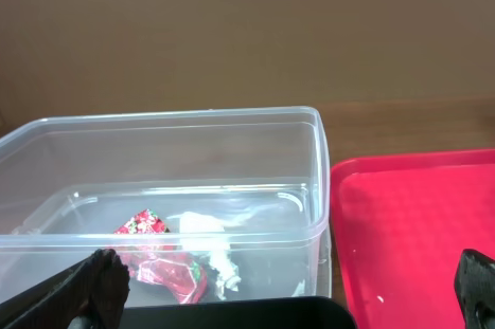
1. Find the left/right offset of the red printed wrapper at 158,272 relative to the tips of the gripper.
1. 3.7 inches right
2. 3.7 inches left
2
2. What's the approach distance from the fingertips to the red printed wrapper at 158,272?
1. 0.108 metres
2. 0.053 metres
1
